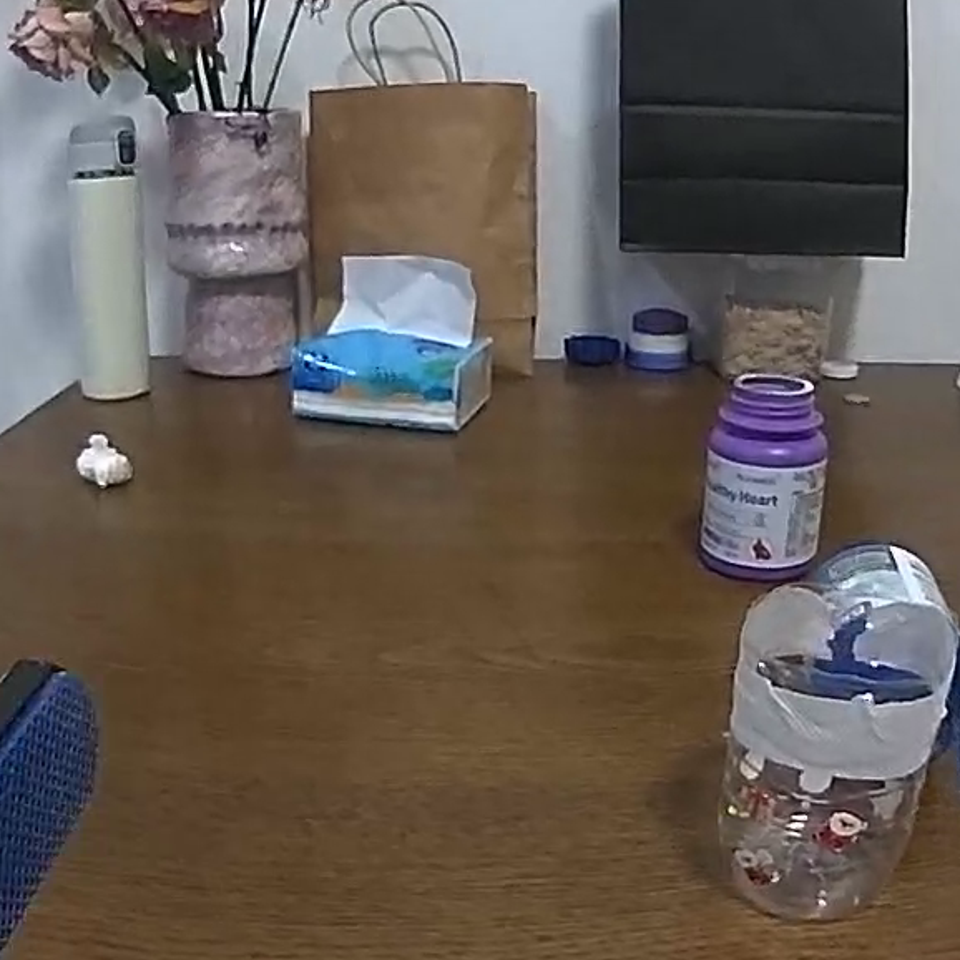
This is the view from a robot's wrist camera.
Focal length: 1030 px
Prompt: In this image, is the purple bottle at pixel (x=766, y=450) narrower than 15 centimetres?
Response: yes

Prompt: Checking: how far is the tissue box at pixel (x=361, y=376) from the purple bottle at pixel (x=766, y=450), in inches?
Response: Straight line: 13.9 inches.

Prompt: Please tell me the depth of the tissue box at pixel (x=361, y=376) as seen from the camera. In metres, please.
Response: About 0.758 metres.

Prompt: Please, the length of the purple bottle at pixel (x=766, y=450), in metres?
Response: About 0.105 metres.

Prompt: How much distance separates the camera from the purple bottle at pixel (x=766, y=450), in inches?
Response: That's 19.8 inches.

